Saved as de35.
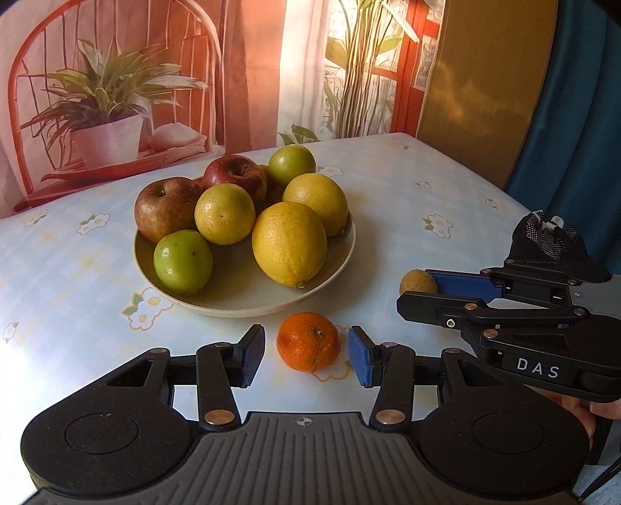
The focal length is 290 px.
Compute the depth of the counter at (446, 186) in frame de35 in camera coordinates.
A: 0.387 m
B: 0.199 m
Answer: A
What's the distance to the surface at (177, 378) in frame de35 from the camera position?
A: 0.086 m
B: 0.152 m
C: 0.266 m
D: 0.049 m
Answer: A
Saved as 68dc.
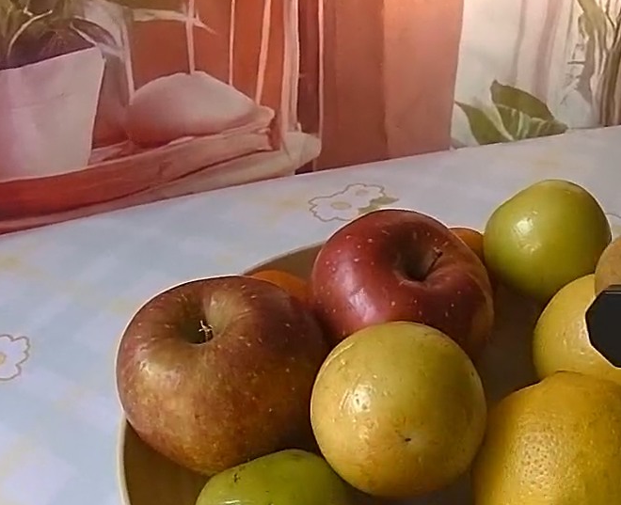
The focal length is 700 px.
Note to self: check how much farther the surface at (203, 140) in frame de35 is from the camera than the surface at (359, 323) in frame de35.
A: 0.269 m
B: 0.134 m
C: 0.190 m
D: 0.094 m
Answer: A
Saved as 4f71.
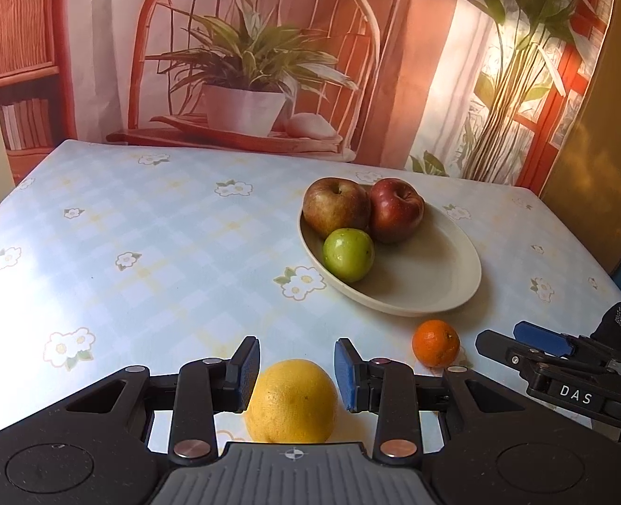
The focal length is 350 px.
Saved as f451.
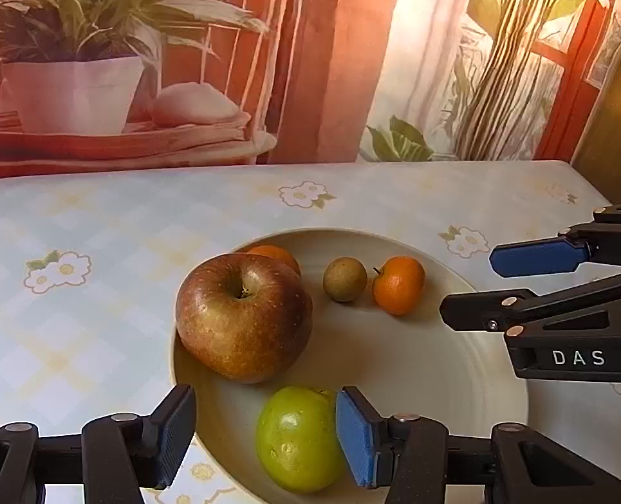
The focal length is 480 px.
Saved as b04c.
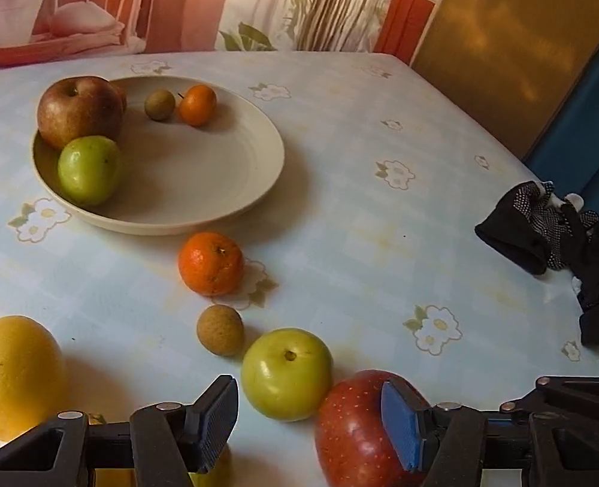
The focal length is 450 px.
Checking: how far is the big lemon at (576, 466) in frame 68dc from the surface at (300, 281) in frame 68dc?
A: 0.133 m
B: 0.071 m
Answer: A
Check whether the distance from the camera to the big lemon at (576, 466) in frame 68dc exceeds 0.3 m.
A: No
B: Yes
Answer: A
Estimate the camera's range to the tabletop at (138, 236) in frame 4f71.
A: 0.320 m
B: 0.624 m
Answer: A
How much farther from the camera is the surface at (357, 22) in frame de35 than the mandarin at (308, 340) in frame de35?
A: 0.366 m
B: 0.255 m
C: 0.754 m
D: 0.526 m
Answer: B
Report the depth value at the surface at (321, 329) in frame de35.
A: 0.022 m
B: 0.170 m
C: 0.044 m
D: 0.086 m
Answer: B
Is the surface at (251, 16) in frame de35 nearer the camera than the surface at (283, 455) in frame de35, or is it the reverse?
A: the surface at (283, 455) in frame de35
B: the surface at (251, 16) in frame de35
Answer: A
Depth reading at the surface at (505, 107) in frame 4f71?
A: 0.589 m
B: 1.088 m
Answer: A
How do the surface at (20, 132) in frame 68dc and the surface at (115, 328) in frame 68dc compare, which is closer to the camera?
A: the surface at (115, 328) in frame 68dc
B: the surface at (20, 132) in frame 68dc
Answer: A
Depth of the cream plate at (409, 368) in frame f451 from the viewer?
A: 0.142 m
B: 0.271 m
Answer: B
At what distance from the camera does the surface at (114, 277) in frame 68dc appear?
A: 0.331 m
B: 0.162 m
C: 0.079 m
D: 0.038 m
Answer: A
